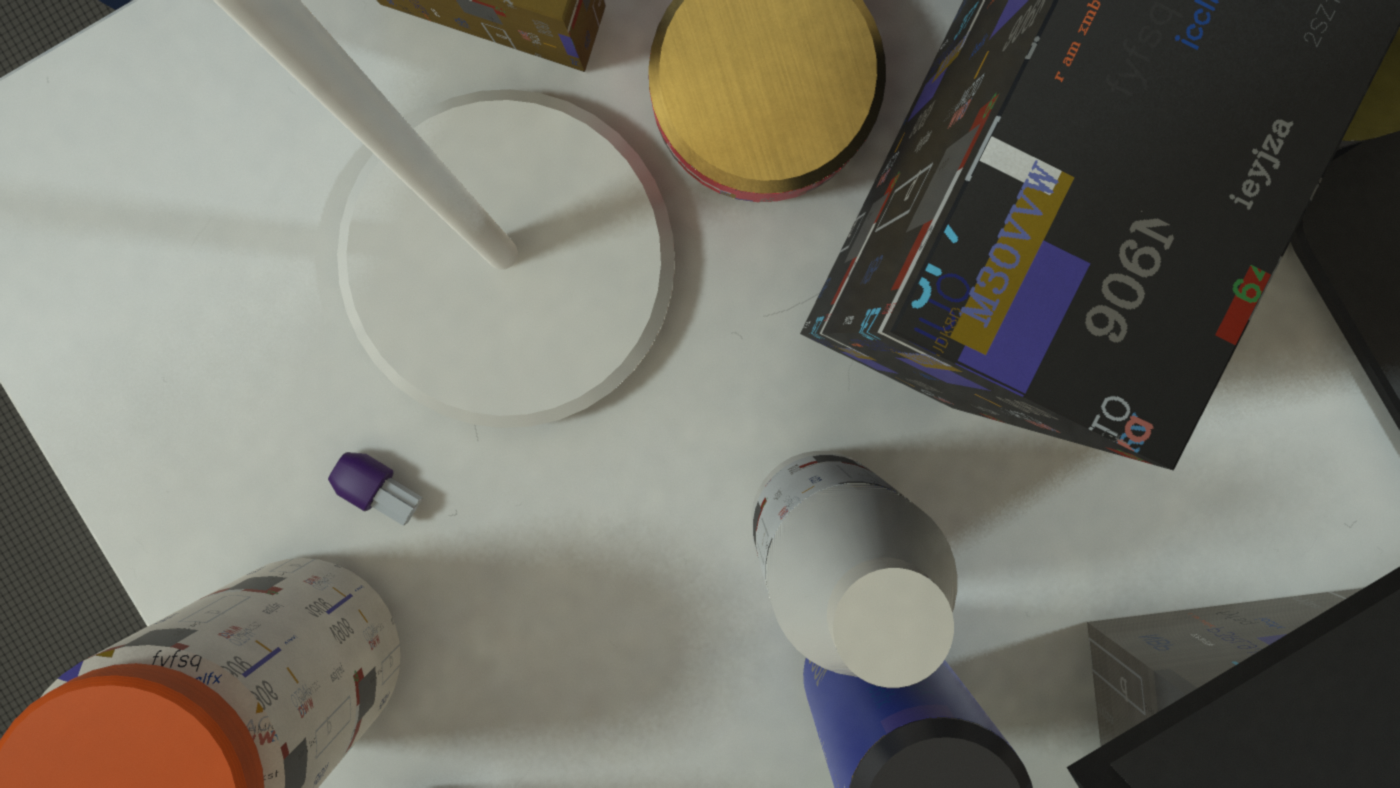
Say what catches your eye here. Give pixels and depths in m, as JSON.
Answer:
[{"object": "bottle", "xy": [854, 570], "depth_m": 0.285}]

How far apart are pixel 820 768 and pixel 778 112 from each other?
254 mm

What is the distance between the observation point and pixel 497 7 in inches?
14.56

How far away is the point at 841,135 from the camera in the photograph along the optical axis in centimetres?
39.7

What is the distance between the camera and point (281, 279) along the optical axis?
0.433 meters

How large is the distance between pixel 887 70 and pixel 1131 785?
272 mm

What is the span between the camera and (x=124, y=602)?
4.488 feet

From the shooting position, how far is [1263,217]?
23.0 cm

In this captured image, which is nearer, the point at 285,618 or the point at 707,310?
the point at 285,618

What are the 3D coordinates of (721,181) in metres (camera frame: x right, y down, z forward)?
(0.008, -0.076, 0.400)

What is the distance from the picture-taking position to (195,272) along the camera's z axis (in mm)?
433

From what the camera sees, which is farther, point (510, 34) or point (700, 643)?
point (700, 643)

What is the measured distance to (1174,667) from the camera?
1.237ft

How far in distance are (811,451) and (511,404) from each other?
4.61 inches

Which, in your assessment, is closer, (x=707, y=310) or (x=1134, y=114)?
(x=1134, y=114)

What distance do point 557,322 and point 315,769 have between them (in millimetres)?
172

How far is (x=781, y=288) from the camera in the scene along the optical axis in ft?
1.425

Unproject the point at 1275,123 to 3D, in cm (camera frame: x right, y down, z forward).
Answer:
(11.8, -5.5, 22.9)
